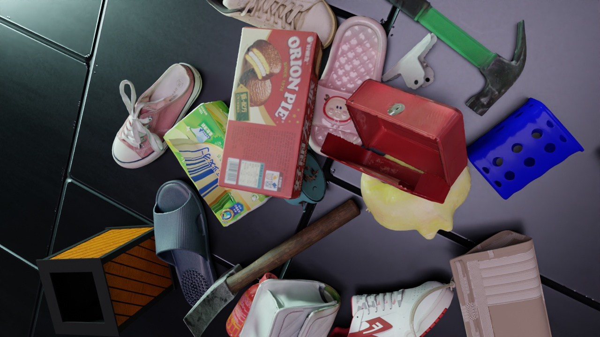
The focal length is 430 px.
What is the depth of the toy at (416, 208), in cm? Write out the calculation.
Opposite edges: (361, 194), (470, 186)
Actual span across the view ≈ 16.8 cm
Span in the image = √((470 - 361)² + (194 - 186)²) = 109 px
Depth = focal length × actual span / span in the image = 430 × 16.8 / 109 = 66.3 cm
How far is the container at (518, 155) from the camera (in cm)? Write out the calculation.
Opposite edges: (485, 180), (560, 122)
Actual span across the view ≈ 13.2 cm
Span in the image = √((560 - 485)² + (180 - 122)²) = 95 px
Depth = focal length × actual span / span in the image = 430 × 13.2 / 95 = 59.7 cm
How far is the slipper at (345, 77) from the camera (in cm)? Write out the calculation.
Opposite edges: (366, 16), (324, 156)
Actual span across the view ≈ 22.4 cm
Span in the image = √((366 - 324)² + (156 - 16)²) = 146 px
Depth = focal length × actual span / span in the image = 430 × 22.4 / 146 = 66.0 cm
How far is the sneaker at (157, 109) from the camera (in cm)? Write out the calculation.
Opposite edges: (184, 63), (121, 167)
Actual span across the view ≈ 21.5 cm
Span in the image = √((184 - 121)² + (167 - 63)²) = 122 px
Depth = focal length × actual span / span in the image = 430 × 21.5 / 122 = 75.8 cm
